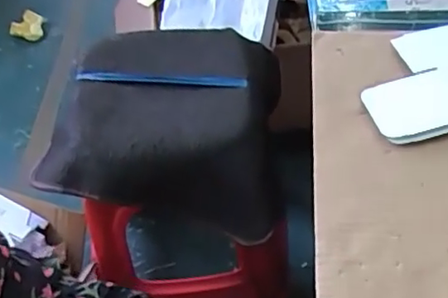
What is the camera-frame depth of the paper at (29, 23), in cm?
175.6
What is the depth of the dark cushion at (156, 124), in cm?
95.1
